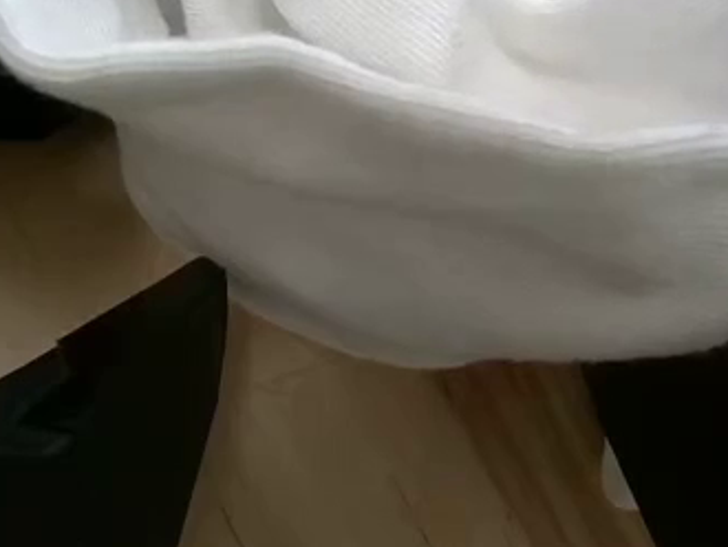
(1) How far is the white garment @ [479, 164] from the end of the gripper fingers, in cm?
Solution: Approximately 5.3 centimeters.
